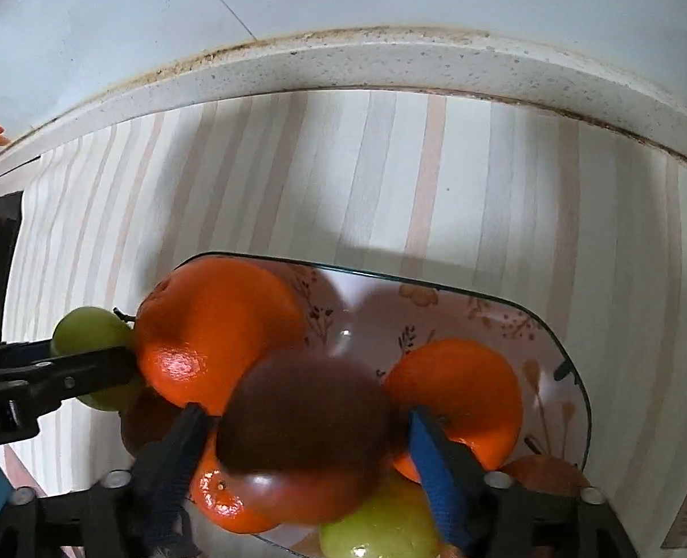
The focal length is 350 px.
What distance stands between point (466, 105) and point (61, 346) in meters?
0.25

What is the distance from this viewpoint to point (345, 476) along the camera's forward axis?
0.09 m

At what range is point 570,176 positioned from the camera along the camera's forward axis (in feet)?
0.52

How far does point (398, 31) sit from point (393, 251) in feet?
0.40

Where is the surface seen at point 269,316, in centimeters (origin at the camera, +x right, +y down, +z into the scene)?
(-2.8, 1.4, 13.2)

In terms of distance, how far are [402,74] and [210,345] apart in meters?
0.18

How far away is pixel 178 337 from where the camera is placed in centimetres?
11.9

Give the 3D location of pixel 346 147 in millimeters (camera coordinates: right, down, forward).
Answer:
(3, -78, 198)

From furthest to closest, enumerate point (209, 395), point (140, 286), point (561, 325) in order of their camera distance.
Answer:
point (140, 286), point (561, 325), point (209, 395)

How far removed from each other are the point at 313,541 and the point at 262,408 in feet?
0.39

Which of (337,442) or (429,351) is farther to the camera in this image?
(429,351)

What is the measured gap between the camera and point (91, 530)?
0.04 meters

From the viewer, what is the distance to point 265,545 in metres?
0.17

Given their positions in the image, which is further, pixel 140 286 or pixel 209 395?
pixel 140 286

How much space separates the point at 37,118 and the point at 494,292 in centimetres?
49.0

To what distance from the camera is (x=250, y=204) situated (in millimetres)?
212

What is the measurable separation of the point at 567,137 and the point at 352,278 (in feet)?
0.49

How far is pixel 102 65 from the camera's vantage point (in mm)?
198

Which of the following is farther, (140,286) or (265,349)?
(140,286)

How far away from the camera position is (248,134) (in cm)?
22.2

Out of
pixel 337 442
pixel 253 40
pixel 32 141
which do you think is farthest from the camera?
pixel 32 141

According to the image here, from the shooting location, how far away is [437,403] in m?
0.11

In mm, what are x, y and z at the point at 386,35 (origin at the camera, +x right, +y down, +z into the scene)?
(27, -133, 157)
